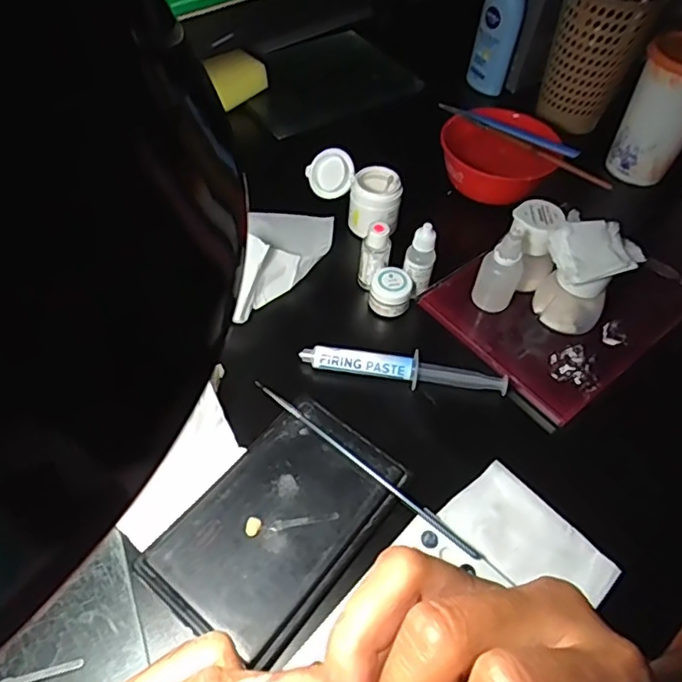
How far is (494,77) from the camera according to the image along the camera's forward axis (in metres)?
0.668

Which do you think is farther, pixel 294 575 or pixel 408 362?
pixel 408 362

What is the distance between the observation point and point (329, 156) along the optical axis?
1.695 feet

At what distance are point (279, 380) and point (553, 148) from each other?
32.7cm

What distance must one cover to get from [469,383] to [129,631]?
0.271m

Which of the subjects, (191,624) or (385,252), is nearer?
(191,624)

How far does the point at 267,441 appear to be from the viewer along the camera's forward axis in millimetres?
391

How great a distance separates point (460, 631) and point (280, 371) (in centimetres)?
29.2

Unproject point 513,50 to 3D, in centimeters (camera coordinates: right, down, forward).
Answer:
(18.9, -31.9, 64.4)

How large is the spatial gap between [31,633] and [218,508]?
117 mm

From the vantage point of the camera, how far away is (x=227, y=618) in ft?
1.068

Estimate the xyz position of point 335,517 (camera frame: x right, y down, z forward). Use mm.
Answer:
(-4, 107, 360)

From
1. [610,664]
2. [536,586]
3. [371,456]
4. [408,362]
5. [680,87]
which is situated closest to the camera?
[610,664]

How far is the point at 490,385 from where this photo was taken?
43.0 centimetres

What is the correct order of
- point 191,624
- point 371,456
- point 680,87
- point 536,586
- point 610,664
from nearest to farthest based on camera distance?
point 610,664 → point 536,586 → point 191,624 → point 371,456 → point 680,87

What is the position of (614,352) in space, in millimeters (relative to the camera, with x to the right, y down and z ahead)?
(208, 8, 456)

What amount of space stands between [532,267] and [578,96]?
257mm

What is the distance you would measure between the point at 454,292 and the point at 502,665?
1.181ft

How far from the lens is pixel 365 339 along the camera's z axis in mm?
507

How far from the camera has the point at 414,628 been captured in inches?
6.74

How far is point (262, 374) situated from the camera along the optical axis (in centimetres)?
43.9

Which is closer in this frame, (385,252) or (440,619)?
(440,619)

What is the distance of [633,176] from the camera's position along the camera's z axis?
0.588m
